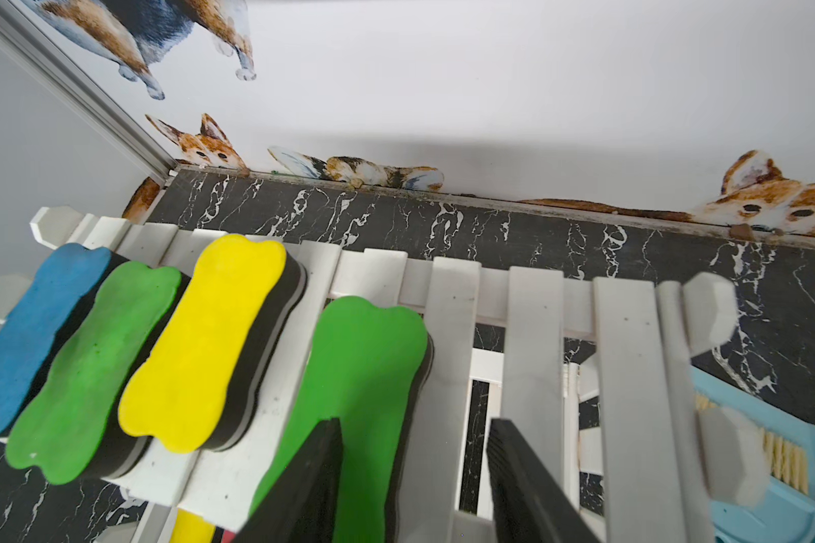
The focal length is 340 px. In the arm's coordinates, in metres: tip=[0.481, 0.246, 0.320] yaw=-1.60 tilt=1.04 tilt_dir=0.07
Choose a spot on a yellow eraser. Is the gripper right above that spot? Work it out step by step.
Yellow eraser: at (171, 404)
Where the gripper would land: (428, 443)
Error right in the picture ~ -0.082 m
Error up in the picture ~ 0.010 m
Picture right, in the arm's axes = (cos(yaw), sin(yaw)) = (cos(-1.60), sin(-1.60)) = (-0.029, -1.000)
Picture up, in the arm's axes = (-sin(yaw), cos(yaw)) = (1.000, -0.029)
Move = error right * picture right + error up * picture up = -0.082 * (-0.029, -1.000) + 0.010 * (1.000, -0.029) = (0.012, 0.082) m
Goal = tip + move = (0.481, 0.246) + (0.012, 0.082) = (0.493, 0.328) m
Length of the move = sqrt(0.012**2 + 0.082**2) = 0.083 m
Lined up (within 0.02 m)? 0.083 >= 0.02, so no
